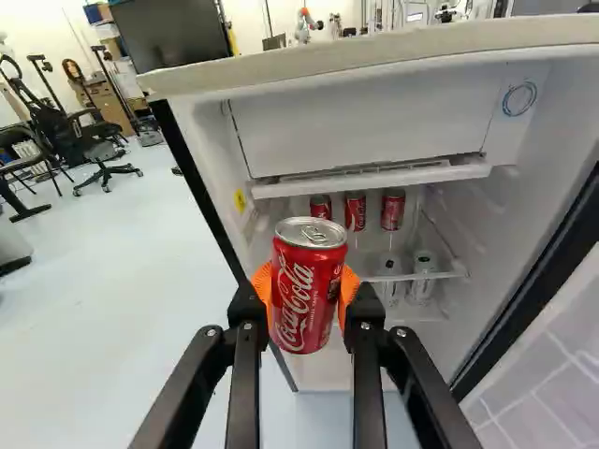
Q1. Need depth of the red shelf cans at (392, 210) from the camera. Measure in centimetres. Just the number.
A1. 55.2

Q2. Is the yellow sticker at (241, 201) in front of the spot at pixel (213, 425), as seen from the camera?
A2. yes

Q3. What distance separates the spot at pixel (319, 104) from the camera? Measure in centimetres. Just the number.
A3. 27.1

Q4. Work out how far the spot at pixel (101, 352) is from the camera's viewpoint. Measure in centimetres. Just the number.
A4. 84.9

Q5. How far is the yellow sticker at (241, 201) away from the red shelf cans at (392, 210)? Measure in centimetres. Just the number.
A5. 37.9

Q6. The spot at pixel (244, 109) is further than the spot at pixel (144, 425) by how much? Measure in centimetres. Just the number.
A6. 19.8

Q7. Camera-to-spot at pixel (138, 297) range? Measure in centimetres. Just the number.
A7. 105.2

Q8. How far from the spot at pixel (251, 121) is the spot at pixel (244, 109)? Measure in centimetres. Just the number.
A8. 1.4

